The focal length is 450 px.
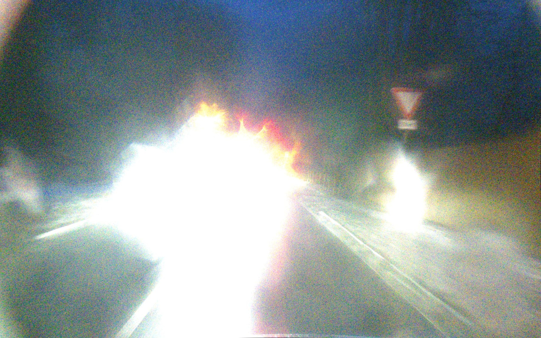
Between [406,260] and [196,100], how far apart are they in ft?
124

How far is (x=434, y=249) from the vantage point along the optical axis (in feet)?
26.1

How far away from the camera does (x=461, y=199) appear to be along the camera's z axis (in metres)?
10.8

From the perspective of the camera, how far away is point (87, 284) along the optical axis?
591 centimetres

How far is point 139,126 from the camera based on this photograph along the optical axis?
33285 millimetres

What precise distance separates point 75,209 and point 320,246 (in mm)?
8506

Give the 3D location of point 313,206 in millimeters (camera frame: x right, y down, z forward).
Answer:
(1396, 1419, 16643)

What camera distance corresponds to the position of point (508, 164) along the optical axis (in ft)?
28.8

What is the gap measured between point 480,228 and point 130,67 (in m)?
30.8

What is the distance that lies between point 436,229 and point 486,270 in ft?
11.2

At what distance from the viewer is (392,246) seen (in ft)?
26.7

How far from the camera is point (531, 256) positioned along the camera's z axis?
684 cm

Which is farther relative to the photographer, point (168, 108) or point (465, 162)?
point (168, 108)

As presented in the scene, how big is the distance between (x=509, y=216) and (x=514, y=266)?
8.29ft

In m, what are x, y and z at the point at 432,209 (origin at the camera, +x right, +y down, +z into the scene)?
(4.35, 1.13, 12.56)

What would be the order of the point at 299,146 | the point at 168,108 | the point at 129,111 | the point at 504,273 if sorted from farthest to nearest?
the point at 299,146
the point at 129,111
the point at 168,108
the point at 504,273

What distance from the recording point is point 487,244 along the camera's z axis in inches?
322

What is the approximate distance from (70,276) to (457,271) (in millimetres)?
5377

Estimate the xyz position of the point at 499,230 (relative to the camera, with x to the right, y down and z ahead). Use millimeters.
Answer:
(4440, 1211, 8983)

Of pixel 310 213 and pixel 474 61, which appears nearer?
pixel 310 213

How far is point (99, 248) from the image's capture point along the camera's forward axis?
834cm

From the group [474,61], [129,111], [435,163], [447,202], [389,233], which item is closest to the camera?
[389,233]

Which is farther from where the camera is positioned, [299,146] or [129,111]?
[299,146]
